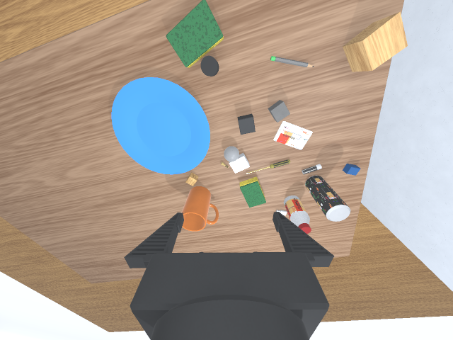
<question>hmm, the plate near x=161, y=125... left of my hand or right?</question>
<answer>Left</answer>
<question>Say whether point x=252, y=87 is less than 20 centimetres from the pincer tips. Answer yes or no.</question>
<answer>No</answer>
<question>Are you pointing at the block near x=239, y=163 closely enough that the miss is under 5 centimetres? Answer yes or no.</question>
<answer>No</answer>
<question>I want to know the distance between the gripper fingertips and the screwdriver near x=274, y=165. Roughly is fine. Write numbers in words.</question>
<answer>Thirty-three centimetres</answer>
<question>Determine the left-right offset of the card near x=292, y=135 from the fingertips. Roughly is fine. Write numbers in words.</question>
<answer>Seventeen centimetres to the right</answer>
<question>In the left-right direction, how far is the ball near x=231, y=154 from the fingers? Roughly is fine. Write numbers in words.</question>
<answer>One centimetre to the right</answer>
